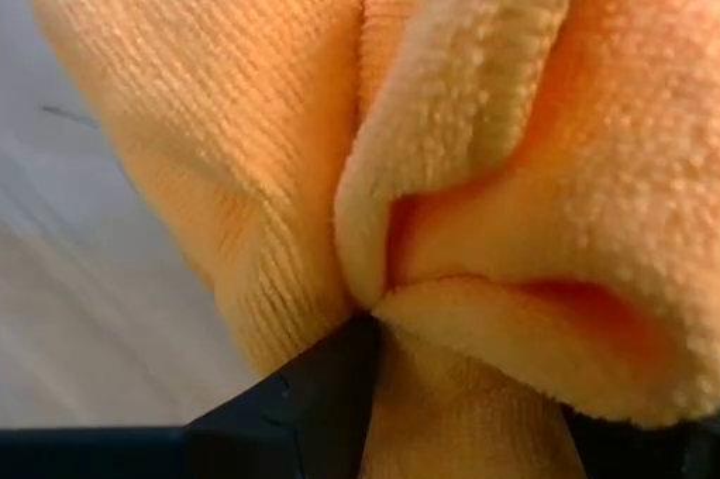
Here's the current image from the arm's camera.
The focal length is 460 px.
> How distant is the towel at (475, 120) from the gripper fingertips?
Roughly 5.3 cm
